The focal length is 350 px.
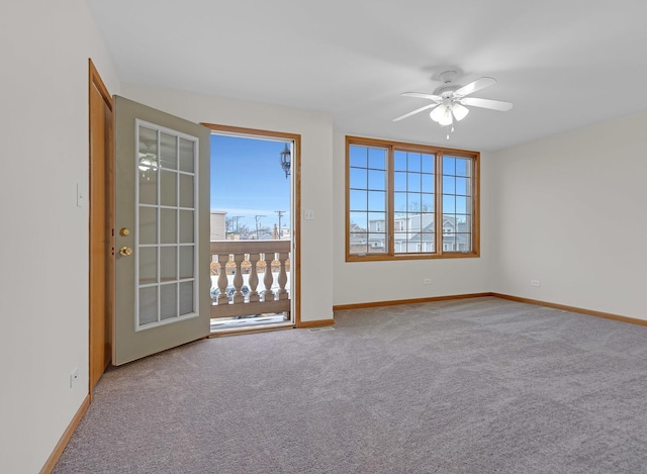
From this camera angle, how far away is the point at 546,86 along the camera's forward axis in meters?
3.30

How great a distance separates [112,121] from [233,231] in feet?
10.1

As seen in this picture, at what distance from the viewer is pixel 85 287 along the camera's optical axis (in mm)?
2152

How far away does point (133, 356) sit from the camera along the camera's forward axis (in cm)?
283

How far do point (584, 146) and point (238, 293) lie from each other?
4.88 meters

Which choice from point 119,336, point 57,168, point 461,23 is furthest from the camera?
point 119,336

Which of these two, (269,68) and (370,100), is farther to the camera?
(370,100)

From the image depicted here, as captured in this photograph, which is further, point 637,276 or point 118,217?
point 637,276

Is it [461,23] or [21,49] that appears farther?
[461,23]

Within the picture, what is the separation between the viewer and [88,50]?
2.21m

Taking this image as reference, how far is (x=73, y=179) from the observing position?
6.31 ft

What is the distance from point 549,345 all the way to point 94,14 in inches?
177

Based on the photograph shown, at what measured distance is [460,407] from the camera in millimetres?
2119

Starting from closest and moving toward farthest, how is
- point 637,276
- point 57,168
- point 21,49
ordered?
1. point 21,49
2. point 57,168
3. point 637,276

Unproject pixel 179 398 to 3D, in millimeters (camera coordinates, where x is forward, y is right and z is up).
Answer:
(2256, -916, -1028)

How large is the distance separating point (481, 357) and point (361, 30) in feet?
8.92

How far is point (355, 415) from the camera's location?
2029 mm

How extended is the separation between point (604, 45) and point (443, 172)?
10.5 ft

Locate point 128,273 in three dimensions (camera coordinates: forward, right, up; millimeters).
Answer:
(2824, -1549, -290)

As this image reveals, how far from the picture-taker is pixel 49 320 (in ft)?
5.27

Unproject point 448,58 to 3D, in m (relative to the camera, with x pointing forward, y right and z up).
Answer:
(2.78, 0.98, 1.40)

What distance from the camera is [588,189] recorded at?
181 inches

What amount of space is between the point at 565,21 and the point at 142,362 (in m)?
3.92
